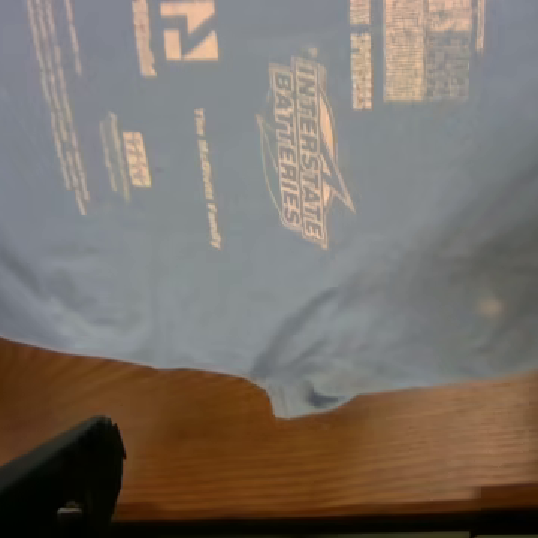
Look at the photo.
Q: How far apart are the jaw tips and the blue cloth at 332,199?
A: Estimated at 24.7 centimeters.
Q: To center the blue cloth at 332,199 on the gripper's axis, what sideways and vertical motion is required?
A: It's 0.2 centimeters left and 2.4 centimeters down in the gripper's frame.
